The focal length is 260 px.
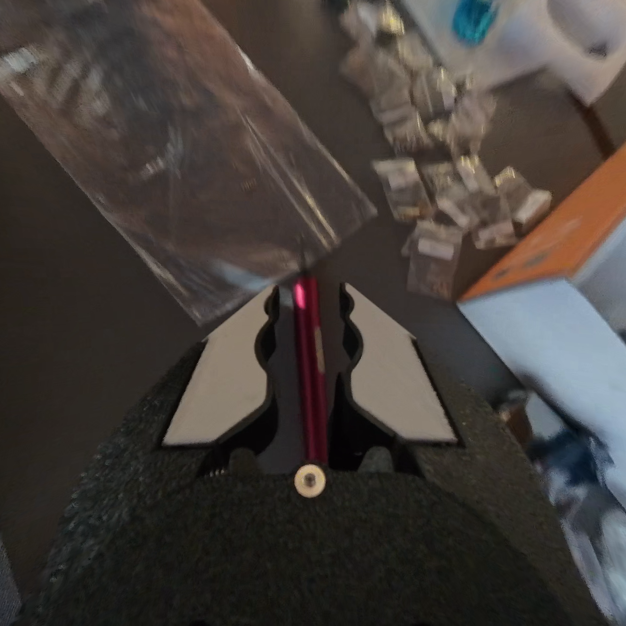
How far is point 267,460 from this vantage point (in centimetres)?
18.6

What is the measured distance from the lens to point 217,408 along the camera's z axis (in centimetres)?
7.0

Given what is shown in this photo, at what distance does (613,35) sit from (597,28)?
0.062 ft

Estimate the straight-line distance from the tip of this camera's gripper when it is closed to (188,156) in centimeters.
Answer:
15.8

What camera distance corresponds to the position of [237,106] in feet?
0.727

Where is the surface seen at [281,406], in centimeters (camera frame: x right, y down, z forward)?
(-2.3, 6.9, 19.3)

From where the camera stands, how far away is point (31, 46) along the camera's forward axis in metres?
0.203

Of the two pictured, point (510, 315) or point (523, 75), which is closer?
point (510, 315)

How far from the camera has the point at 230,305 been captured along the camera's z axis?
198mm

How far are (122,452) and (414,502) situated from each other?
63 mm

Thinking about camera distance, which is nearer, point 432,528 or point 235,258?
point 432,528

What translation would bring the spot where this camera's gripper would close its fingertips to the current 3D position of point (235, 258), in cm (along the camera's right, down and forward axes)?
(-5.9, -2.7, 5.1)

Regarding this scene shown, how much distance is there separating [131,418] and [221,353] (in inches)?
1.14

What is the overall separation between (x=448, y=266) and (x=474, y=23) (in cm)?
25.5

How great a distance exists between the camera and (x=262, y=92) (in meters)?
0.227

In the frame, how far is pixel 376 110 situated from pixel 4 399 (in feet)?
1.176

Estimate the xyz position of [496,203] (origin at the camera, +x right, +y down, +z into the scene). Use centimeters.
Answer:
(16.7, -10.0, 24.0)

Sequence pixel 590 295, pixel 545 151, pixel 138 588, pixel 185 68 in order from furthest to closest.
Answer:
pixel 545 151
pixel 185 68
pixel 590 295
pixel 138 588

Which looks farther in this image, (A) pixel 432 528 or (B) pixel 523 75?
(B) pixel 523 75

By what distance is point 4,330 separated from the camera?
0.574ft

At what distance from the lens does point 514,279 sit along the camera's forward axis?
0.561ft

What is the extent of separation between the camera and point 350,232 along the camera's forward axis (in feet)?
0.724

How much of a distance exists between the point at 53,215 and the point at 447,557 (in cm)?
27.8

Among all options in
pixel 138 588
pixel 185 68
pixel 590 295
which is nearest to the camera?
pixel 138 588

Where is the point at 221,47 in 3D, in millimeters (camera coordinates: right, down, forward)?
(-79, -229, 227)

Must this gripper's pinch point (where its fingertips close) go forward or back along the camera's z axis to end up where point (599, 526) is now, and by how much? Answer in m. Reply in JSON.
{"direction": "forward", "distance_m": 0.054}

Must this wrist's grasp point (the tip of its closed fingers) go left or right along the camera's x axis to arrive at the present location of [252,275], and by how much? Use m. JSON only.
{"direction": "left", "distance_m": 0.046}
